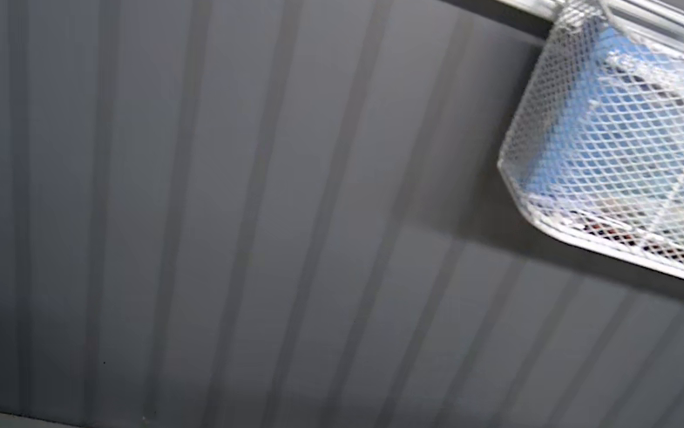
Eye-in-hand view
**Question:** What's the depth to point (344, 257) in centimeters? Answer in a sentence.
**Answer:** Point (344, 257) appears at a camera distance of 49.3 cm.

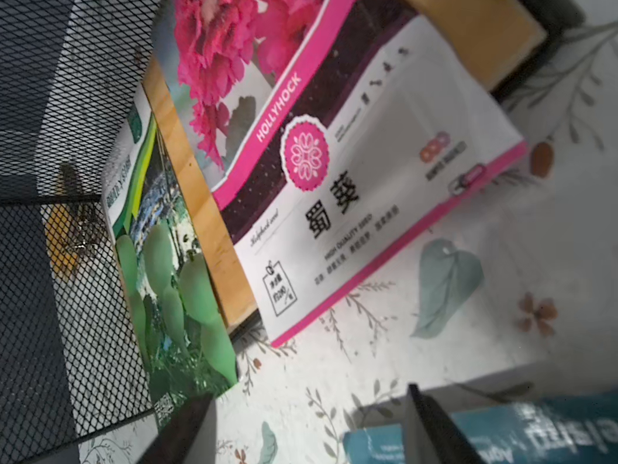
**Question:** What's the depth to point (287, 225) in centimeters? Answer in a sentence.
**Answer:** Point (287, 225) appears at a camera distance of 14.9 cm.

